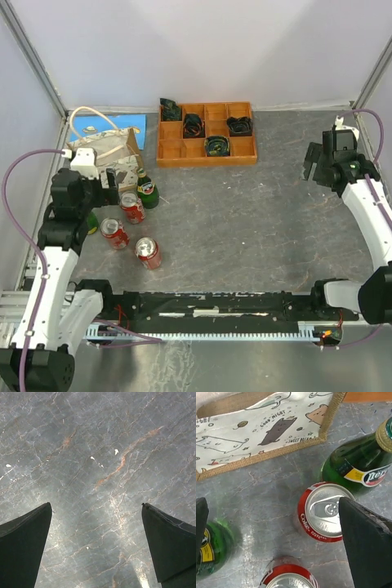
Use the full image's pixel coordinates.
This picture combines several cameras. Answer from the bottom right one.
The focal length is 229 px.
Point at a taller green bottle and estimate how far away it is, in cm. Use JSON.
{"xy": [365, 458], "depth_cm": 21.9}
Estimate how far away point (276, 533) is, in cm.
33.5
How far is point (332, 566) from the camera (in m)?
0.323
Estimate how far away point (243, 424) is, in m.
0.237
